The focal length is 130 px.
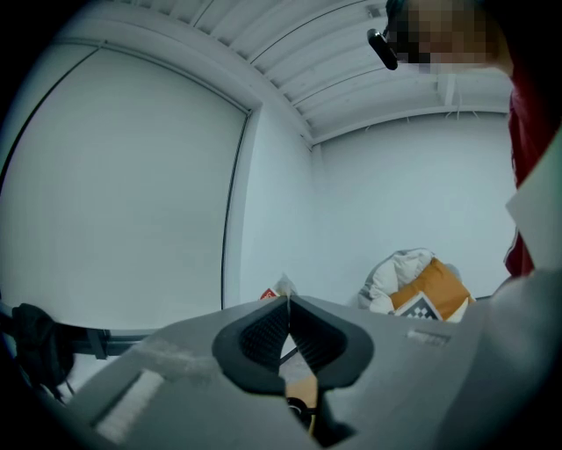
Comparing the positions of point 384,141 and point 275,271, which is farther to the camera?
point 384,141

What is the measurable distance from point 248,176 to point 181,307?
38.17 inches

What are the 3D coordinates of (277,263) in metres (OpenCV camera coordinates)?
(-0.044, 0.290, 1.025)

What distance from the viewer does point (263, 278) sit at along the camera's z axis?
0.899 meters

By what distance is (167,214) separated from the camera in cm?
62.8

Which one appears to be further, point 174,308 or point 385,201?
point 385,201

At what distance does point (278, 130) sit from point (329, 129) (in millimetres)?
795

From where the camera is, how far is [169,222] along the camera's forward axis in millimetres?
633

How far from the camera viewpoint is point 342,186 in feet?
4.915

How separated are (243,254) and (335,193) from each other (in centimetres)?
128.6

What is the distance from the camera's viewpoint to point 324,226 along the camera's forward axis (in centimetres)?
155.1

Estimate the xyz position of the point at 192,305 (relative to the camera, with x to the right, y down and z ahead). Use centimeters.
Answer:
(-57.4, 49.9, 66.9)

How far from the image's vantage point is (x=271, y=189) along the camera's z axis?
105.9cm

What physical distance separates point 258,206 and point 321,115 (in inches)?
63.04

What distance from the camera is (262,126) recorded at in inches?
41.23

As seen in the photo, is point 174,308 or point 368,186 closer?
point 174,308

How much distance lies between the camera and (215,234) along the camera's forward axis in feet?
2.830
